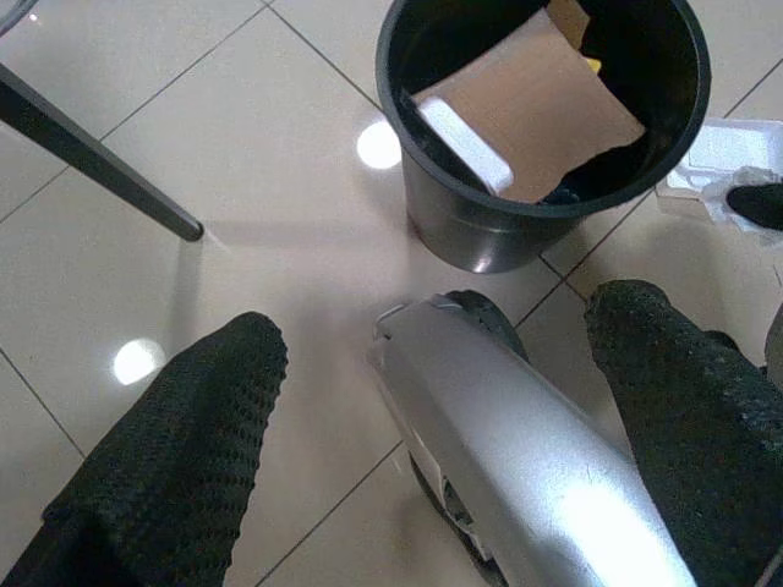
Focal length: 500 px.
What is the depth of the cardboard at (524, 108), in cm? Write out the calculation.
Actual size ≈ 14.1 cm
Edges: (481, 57), (575, 167)
Size in the image = √((575 - 481)² + (167 - 57)²) = 145 px
Depth = focal length × actual size / size in the image = 500 × 14.1 / 145 = 48.6 cm
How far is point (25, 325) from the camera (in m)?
0.622
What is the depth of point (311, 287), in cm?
62.6
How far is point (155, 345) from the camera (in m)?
0.615
